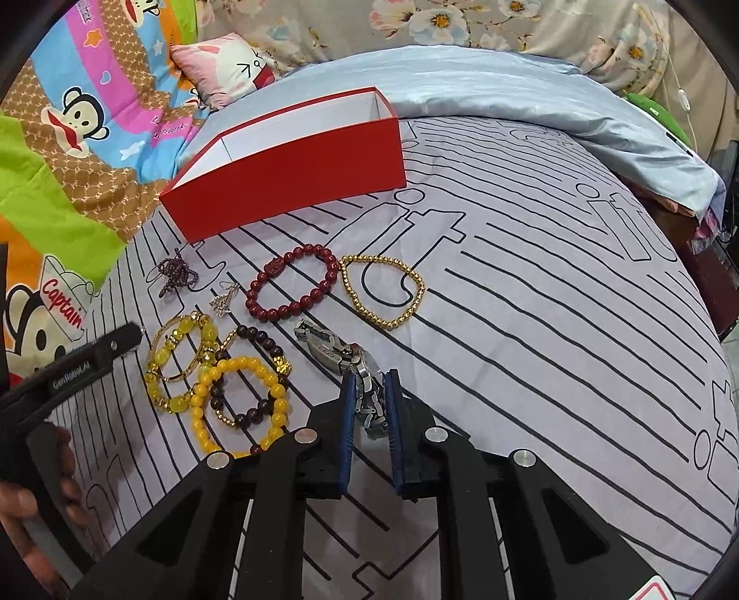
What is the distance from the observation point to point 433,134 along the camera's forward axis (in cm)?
29.8

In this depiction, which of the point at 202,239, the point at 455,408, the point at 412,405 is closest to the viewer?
the point at 412,405

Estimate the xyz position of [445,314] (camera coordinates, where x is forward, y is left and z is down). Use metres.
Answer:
(0.154, -0.041, 0.002)

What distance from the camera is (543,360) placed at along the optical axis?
12.7 centimetres

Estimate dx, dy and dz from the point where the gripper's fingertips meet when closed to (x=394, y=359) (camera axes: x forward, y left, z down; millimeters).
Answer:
(16, -11, -11)

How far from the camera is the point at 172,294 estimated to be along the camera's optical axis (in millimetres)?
213

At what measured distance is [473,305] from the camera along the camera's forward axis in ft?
0.505

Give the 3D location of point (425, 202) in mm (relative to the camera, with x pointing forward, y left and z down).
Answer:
(214, -43, -86)

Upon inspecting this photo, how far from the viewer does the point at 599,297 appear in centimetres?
13.7

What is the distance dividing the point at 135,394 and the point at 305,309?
15.7 cm

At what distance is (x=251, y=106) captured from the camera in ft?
1.730

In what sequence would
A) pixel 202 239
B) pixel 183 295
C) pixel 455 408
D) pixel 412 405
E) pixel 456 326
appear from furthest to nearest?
pixel 202 239, pixel 183 295, pixel 456 326, pixel 455 408, pixel 412 405

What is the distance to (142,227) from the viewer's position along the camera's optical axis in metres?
0.327

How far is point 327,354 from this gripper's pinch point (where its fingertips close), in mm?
30

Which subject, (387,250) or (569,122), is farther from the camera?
(569,122)

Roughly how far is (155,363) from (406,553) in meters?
0.199

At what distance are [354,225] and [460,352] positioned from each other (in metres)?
0.126

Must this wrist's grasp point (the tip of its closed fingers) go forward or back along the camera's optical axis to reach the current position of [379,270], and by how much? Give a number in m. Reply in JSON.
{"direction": "forward", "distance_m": 0.053}

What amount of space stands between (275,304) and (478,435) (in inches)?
5.63

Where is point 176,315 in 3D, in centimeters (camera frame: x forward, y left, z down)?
(19.7, 16.0, 0.4)

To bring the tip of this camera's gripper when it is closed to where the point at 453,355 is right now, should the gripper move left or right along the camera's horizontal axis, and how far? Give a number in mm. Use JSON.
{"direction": "right", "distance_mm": 41}

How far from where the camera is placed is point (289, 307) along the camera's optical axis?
6.77 inches

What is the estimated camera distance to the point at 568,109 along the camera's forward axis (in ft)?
0.937

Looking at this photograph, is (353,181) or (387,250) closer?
(387,250)

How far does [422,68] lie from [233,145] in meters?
0.540

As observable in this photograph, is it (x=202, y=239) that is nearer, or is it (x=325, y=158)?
(x=325, y=158)

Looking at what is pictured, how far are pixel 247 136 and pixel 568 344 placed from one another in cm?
43.0
